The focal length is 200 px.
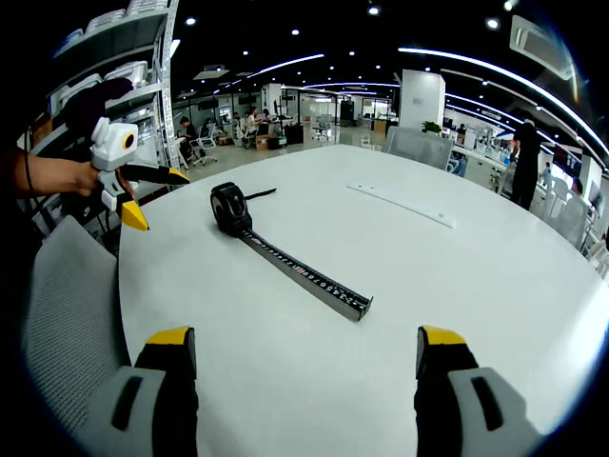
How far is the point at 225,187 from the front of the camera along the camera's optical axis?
0.327 m

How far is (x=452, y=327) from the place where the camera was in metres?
0.184

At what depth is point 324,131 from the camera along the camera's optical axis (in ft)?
17.541

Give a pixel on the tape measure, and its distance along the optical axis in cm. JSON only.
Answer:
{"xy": [229, 208], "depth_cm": 32.2}

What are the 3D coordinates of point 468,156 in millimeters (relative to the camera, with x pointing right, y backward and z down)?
(2533, -2238, -1245)

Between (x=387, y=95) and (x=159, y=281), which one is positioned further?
(x=387, y=95)

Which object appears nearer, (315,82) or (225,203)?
(225,203)

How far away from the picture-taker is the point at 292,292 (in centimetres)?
24.7

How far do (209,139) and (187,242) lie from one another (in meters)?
4.763

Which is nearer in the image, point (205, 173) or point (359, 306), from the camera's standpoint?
point (359, 306)

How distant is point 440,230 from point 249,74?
6848mm

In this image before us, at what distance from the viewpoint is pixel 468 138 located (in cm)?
331.6

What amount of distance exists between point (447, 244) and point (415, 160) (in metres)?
0.948

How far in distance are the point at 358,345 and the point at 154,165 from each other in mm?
405

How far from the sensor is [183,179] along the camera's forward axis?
0.293 m

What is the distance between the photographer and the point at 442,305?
0.216 meters

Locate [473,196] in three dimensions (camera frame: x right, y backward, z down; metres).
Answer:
(0.600, -0.538, -0.141)

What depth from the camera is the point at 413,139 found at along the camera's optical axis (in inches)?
40.54
